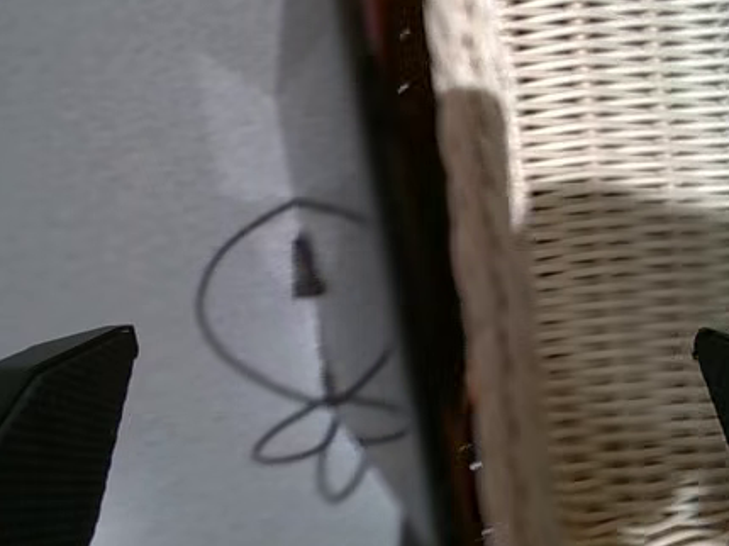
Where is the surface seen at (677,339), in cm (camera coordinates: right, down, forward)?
(9.7, 2.1, 20.7)

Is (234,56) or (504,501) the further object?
(234,56)

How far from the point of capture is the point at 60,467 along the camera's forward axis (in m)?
0.083

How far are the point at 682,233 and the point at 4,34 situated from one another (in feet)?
1.811

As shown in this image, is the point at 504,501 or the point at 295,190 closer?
the point at 504,501

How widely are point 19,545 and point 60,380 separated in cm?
2.0

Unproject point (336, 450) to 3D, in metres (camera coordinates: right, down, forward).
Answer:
(-0.023, 0.145, 0.541)

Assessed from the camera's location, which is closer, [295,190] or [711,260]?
[711,260]

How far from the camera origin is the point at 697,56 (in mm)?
211

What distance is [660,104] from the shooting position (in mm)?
210

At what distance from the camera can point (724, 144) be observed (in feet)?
0.693

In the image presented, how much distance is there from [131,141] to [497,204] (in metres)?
0.449

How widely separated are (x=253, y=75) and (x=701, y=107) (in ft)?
1.305

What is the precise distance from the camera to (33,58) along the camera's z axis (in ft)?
1.776

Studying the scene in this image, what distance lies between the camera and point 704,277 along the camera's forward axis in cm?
20.9

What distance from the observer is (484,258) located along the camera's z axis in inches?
6.32

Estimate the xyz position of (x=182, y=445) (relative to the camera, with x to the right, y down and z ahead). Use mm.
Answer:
(-151, 143, 542)

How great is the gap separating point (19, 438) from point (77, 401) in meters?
0.015

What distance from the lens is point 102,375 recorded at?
0.316 ft

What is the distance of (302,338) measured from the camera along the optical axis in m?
0.542

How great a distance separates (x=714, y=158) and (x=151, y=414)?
18.26 inches
